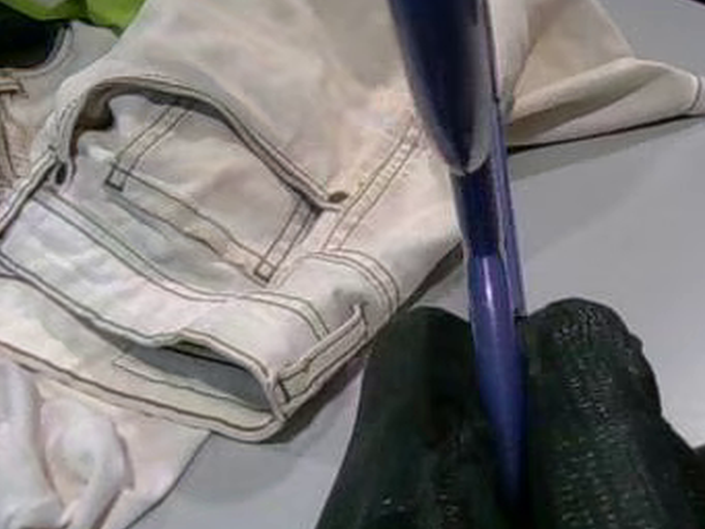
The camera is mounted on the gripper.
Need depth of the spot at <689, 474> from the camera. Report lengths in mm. 63 millimeters
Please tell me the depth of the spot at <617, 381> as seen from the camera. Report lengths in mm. 72 millimeters
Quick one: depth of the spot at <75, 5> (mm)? 516 millimeters
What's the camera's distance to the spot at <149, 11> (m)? 0.397 meters
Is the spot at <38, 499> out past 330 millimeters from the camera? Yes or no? no
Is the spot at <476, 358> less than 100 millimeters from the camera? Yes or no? yes
